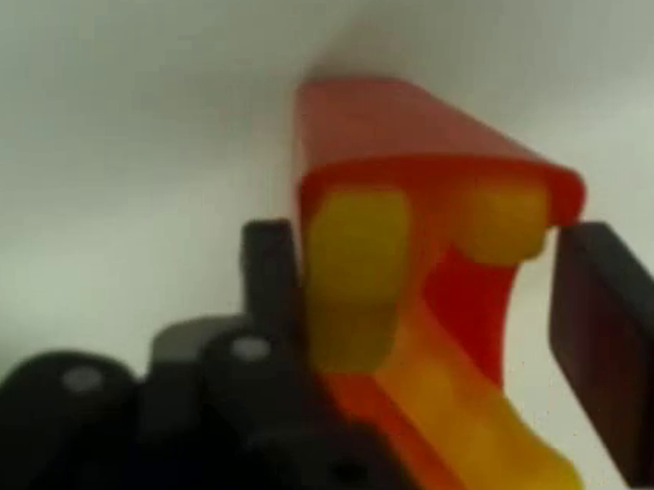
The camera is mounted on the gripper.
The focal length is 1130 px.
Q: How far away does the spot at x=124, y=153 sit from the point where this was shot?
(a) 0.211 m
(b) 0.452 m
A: (a) 0.211 m
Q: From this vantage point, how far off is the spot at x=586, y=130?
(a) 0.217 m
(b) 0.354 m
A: (a) 0.217 m
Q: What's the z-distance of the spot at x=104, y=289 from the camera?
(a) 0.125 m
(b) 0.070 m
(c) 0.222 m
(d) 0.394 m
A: (c) 0.222 m
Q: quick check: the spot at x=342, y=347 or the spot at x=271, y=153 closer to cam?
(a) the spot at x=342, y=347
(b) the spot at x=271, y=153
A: (a) the spot at x=342, y=347
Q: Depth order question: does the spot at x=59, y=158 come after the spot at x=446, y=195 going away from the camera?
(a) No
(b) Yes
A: (b) Yes
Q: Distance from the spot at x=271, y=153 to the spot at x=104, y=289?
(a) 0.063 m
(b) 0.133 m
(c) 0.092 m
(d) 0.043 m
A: (d) 0.043 m
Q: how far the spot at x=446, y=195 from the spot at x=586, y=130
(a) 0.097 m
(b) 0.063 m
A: (b) 0.063 m
